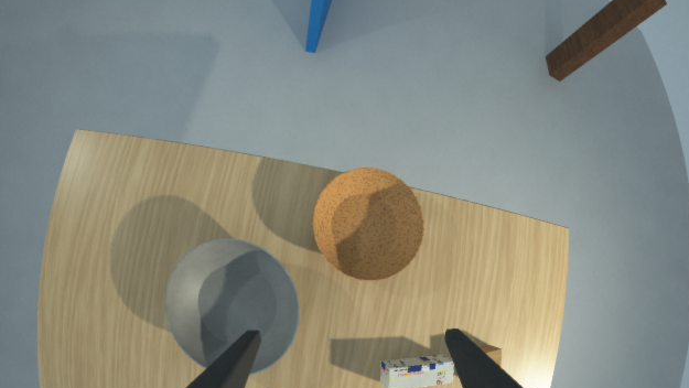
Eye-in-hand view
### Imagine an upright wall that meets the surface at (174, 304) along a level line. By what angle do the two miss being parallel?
25 degrees

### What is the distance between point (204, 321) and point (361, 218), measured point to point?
21.2 centimetres

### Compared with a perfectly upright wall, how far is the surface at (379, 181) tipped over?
36 degrees

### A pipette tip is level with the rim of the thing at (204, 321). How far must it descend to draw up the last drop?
3.7 centimetres

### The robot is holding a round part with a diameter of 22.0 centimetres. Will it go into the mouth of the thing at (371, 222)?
no

